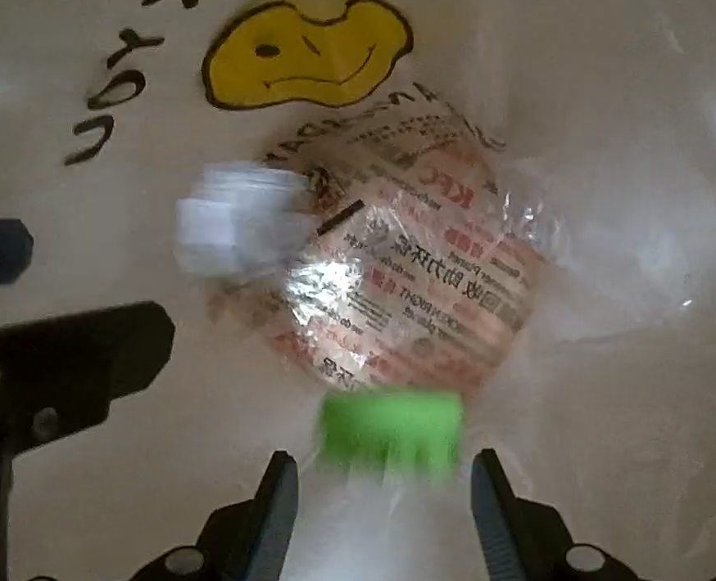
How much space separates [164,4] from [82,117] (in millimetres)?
53

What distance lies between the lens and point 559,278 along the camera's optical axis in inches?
8.90

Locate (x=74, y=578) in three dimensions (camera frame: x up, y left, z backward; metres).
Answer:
(-0.096, 0.101, -0.133)

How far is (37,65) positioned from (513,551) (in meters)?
0.19

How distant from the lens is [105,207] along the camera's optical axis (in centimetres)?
20.6

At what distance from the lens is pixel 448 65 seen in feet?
0.61

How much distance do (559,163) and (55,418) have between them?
0.567 ft

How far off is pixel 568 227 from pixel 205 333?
0.20m

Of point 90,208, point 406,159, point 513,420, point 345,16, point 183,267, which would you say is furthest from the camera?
point 406,159

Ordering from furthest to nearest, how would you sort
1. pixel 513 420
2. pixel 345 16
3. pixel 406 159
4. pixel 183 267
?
pixel 406 159 > pixel 183 267 > pixel 513 420 > pixel 345 16

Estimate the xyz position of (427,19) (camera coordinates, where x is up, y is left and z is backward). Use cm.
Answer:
(9.7, -2.3, -15.9)

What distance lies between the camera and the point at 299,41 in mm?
192

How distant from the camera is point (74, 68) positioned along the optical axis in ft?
0.47

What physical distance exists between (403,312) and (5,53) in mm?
275

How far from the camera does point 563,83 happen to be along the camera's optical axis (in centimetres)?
13.0

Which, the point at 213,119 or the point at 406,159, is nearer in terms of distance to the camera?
the point at 213,119

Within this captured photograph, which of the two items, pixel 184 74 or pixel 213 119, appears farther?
pixel 213 119

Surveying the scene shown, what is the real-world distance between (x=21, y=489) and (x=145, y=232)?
14.0 centimetres

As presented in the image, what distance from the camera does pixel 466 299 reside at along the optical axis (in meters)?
0.32

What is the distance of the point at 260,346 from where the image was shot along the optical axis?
0.33 m

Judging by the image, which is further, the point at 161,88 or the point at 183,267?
the point at 183,267

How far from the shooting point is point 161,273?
0.851ft

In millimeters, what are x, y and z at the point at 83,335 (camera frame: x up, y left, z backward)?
(-6, 45, -74)
